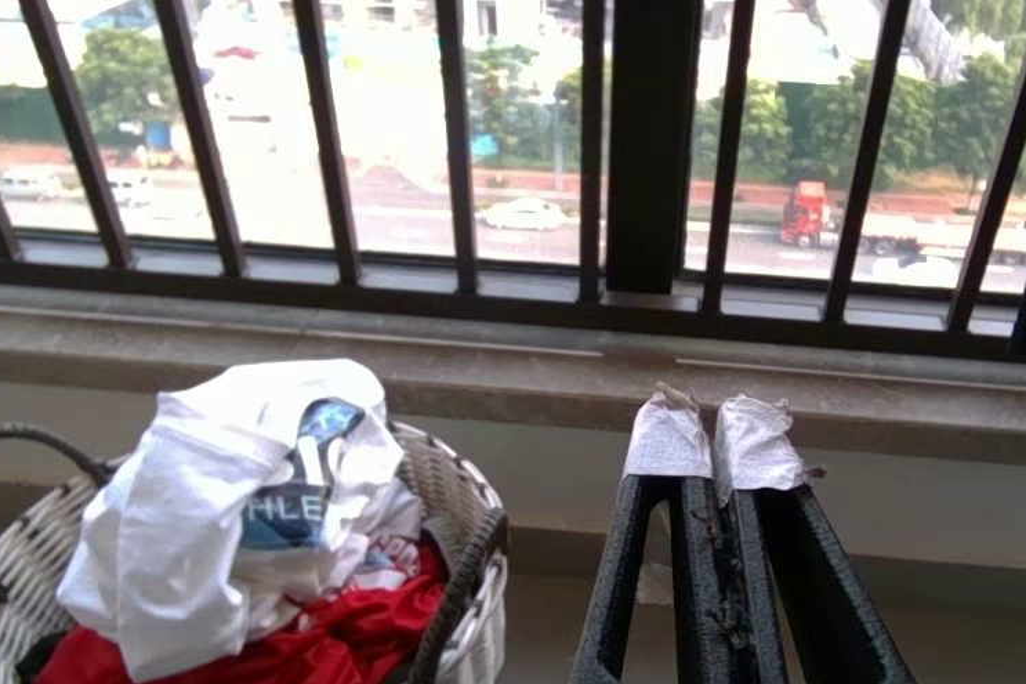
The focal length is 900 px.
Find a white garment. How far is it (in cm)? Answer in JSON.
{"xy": [170, 589], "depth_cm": 49.0}
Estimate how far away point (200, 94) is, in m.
0.847
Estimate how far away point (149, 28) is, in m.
0.843
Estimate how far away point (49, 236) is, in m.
0.991
